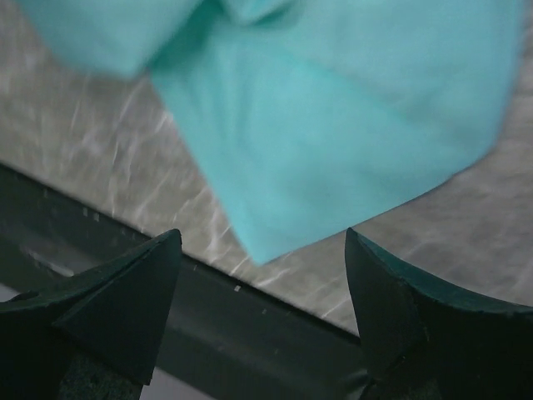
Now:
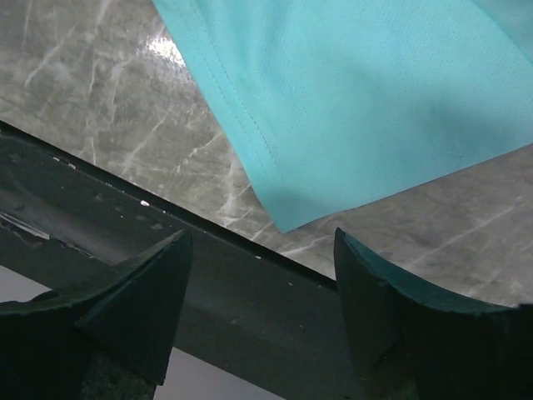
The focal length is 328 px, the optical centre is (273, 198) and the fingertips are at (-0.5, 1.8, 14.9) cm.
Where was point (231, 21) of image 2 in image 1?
[213, 111]
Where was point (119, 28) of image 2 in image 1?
[136, 119]
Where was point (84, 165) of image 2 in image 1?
[105, 216]
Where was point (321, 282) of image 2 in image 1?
[288, 309]
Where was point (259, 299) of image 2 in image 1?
[239, 327]
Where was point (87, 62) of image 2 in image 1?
[112, 141]
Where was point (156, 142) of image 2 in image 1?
[158, 198]
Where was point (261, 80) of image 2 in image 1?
[234, 150]
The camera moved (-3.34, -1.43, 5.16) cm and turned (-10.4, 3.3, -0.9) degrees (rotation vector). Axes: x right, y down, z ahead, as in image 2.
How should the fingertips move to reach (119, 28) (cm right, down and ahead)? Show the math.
Same point in image 1: (136, 119)
Lens distortion: small
With the camera's turn undone = (136, 119) rotated by (10.4, -3.3, 0.9) degrees = (105, 47)
Parallax in y = 47 − 28 = 19 px
Pixels from centre = 47 − 198 = -151 px
Depth = (focal length × move down − pixels from centre × move ahead) / parallax = (328 × (-1.43) − (-151) × 5.16) / 19 = (-469.04 − (-779.16)) / 19 = 310.12 / 19 = 16.3 cm
Right of the camera ≈ -7.8 cm
Down from the camera ≈ -8.6 cm
Offset = (right, down, depth) − fingertips = (-7.8, -8.6, 16.3) − (-0.5, 1.8, 14.9) = (-7.3, -10.4, 1.4) cm
If I closed now, would that point be between the fingertips? no
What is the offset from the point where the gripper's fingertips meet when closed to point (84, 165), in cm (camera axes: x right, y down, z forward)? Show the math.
Same point in image 1: (105, 216)
Lens distortion: small
With the camera's turn undone = (105, 216) rotated by (10.4, -3.3, 0.9) degrees = (79, 153)
Parallax in y = 153 − 165 = -12 px
Pixels from centre = 153 − 198 = -45 px
Depth = (focal length × move down − pixels from centre × move ahead) / parallax = (328 × (-1.43) − (-45) × 5.16) / (-12) = (-469.04 − (-232.2)) / (-12) = -236.84 / (-12) = 19.7 cm
Right of the camera = (x − centre x) × depth / focal length = (84 − 273) × 19.7 / 328 = -11.4 cm
Down from the camera = (y − centre y) × depth / focal length = (165 − 198) × 19.7 / 328 = -2.0 cm
Offset = (right, down, depth) − fingertips = (-11.4, -2.0, 19.7) − (-0.5, 1.8, 14.9) = (-10.9, -3.8, 4.8) cm
If I closed now, would that point be between the fingertips? no
